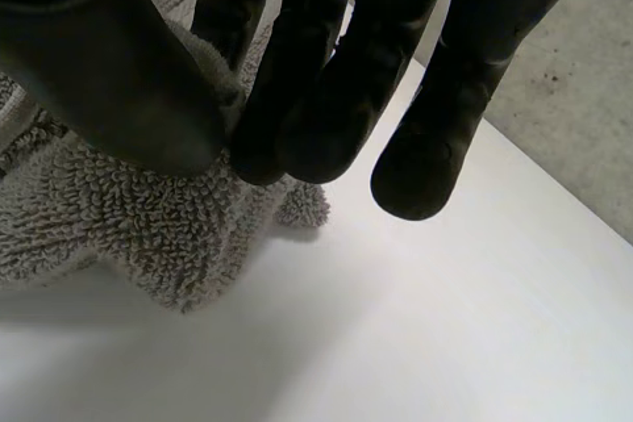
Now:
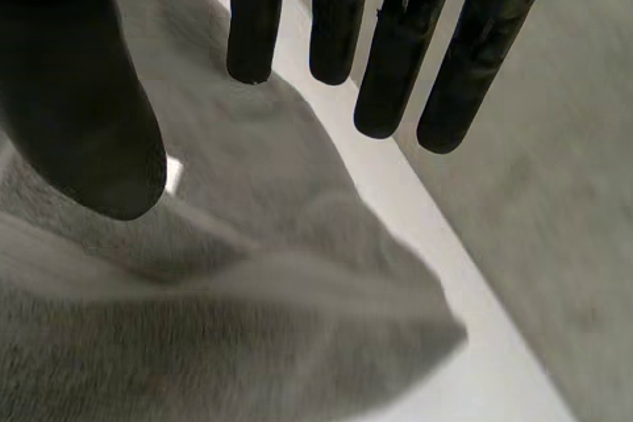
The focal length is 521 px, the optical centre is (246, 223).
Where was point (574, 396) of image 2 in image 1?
[553, 162]
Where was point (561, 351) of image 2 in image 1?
[531, 123]
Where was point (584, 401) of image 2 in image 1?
[564, 163]
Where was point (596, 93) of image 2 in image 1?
out of view
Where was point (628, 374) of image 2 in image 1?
[599, 120]
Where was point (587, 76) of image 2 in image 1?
out of view
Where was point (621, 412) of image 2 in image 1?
[600, 159]
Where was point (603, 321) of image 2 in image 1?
[564, 77]
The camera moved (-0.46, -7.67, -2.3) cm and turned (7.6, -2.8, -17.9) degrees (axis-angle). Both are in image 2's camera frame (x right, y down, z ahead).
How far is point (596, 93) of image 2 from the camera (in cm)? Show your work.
Same point in image 1: out of view, so can't triangulate
Depth ≈ 57.7 cm
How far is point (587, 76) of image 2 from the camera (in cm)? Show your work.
Same point in image 1: out of view, so can't triangulate
Depth ≈ 58.4 cm
